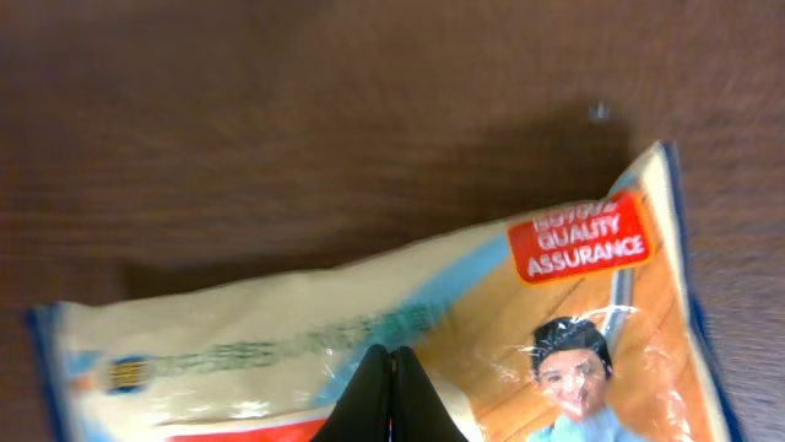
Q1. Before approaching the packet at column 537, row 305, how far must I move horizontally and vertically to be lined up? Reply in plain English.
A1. The gripper is lined up with the packet at column 537, row 305 once it moves 3.6 cm to the right and 1.2 cm up.

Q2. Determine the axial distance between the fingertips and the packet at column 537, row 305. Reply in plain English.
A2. The remaining forward travel before the fingers are even with the packet at column 537, row 305 is 0.7 cm.

